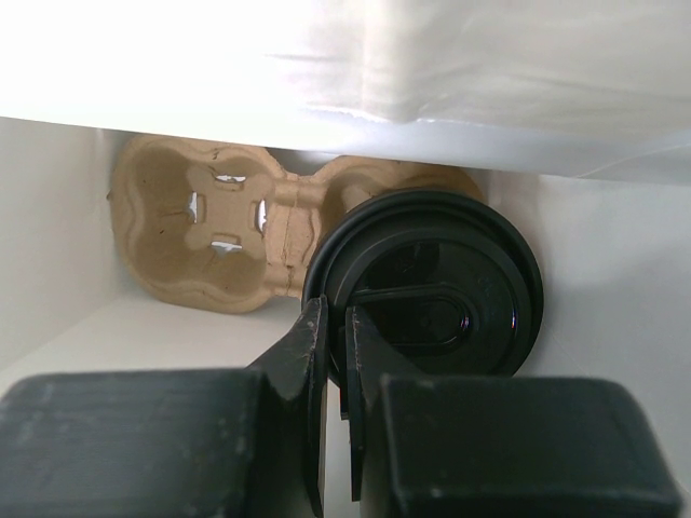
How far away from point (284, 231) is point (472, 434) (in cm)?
22.0

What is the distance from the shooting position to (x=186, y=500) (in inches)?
1.18

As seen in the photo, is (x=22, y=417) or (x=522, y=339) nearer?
(x=22, y=417)

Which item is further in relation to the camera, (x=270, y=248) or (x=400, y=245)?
(x=270, y=248)

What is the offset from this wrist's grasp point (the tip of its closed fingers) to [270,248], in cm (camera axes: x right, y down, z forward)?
(-4.2, -2.4, 10.0)

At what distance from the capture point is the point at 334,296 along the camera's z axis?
5.66 inches

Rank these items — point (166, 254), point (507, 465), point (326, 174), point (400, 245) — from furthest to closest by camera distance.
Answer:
1. point (166, 254)
2. point (326, 174)
3. point (400, 245)
4. point (507, 465)

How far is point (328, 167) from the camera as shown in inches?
9.33

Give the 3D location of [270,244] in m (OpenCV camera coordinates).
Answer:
(-0.045, -0.008, 0.249)

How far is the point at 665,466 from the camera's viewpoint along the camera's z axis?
0.098 feet

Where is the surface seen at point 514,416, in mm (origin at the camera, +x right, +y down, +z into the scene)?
(13, 12, 32)

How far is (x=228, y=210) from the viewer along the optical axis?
28.6 centimetres

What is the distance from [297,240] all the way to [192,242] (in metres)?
0.089

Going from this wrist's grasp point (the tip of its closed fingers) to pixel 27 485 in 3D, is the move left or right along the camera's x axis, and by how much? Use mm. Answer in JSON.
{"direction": "left", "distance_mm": 19}

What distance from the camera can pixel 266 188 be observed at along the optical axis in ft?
0.916

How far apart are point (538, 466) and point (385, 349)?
0.218 feet

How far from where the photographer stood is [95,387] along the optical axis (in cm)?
3.3

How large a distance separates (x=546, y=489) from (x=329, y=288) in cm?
12.0

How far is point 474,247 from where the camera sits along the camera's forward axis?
139 mm

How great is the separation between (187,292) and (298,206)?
91mm

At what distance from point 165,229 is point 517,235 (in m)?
0.218

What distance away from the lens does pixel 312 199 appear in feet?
0.792

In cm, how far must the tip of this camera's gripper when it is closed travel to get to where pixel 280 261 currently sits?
10.7

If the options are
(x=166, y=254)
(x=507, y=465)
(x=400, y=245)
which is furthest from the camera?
(x=166, y=254)

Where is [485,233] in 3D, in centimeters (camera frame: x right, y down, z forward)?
(4.7, -0.8, 14.4)

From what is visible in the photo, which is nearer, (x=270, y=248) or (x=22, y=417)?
(x=22, y=417)

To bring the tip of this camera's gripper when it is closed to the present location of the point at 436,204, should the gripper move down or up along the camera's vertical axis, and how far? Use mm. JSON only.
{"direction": "up", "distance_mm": 37}
